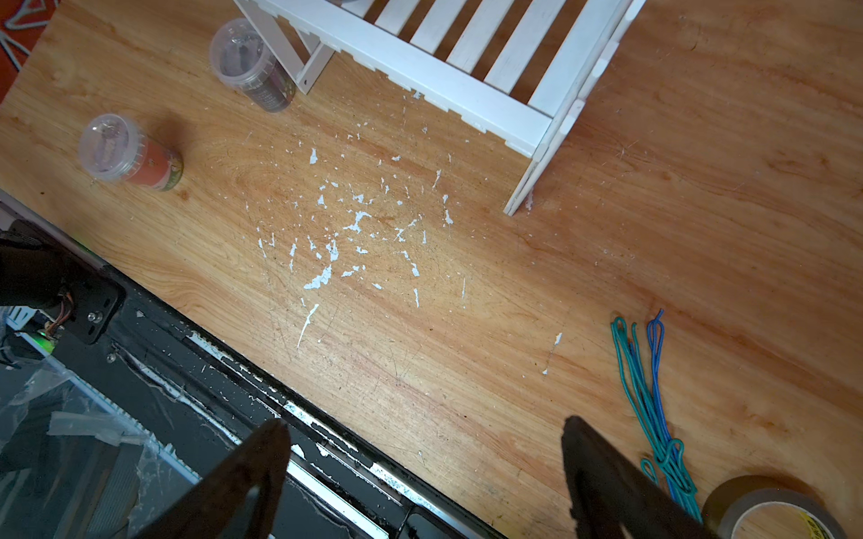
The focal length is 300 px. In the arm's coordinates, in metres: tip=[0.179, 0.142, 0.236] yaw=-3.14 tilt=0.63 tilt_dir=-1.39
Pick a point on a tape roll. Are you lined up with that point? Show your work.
Tape roll: at (747, 492)
Spot straight below the gripper: (450, 350)
Offset right in the image ~ 0.250 m
Offset up in the image ~ -0.101 m
Image right, in the arm's axes = (cos(yaw), sin(yaw)) = (cos(-3.14), sin(-3.14)) = (-1.000, -0.002)
Image up, in the arm's axes = (-sin(yaw), cos(yaw)) = (0.002, -1.000)
Move = offset right * image right + offset up * image up = 0.250 * (-1.000, -0.002) + (-0.101) * (0.002, -1.000) = (-0.250, 0.101) m
Goal = tip + move = (0.179, 0.142) + (-0.250, 0.101) = (-0.071, 0.243) m
Length of the move = sqrt((-0.250)**2 + 0.101**2) = 0.270 m
Lined up (within 0.02 m)? 0.270 >= 0.02, so no
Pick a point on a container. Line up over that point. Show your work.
Container: at (244, 62)
Spot straight below the gripper: (450, 350)
Offset right in the image ~ -0.217 m
Offset up in the image ~ 0.281 m
Image right, in the arm's axes = (cos(yaw), sin(yaw)) = (cos(-3.14), sin(-3.14)) = (-1.000, -0.002)
Image up, in the arm's axes = (-sin(yaw), cos(yaw)) = (0.002, -1.000)
Move = offset right * image right + offset up * image up = -0.217 * (-1.000, -0.002) + 0.281 * (0.002, -1.000) = (0.218, -0.281) m
Goal = tip + move = (0.179, 0.142) + (0.218, -0.281) = (0.397, -0.139) m
Length of the move = sqrt(0.218**2 + (-0.281)**2) = 0.356 m
Lined up to begin with (within 0.02 m)? 0.356 >= 0.02, so no
